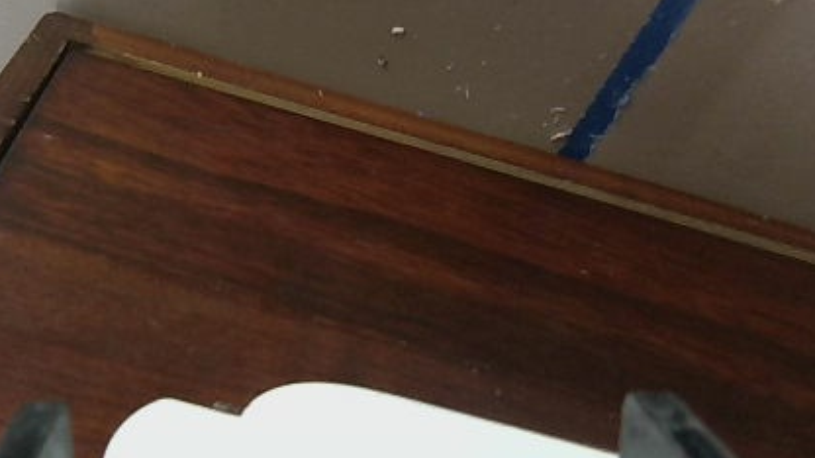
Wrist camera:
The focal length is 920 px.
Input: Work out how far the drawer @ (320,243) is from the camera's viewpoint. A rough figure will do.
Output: 26 cm.
